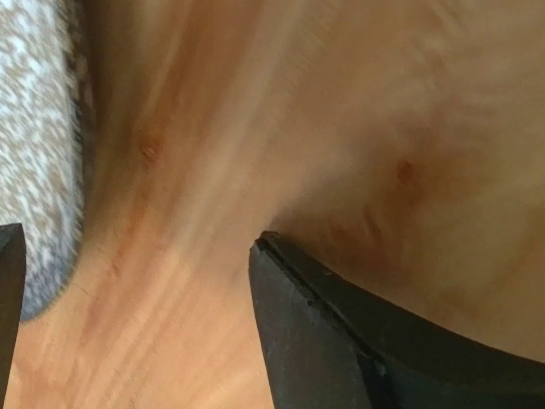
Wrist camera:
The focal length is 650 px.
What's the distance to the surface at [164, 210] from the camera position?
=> 17.5 cm.
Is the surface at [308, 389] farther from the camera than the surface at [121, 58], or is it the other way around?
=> The surface at [121, 58].
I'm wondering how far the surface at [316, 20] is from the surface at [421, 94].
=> 2.3 cm.
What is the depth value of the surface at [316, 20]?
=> 12.0 cm.
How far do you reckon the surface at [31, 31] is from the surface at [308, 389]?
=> 11.5 cm.
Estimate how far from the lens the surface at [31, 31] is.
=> 16.3 cm.
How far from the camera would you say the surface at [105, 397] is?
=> 25.5 cm.
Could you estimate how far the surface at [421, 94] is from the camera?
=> 11.5 cm.
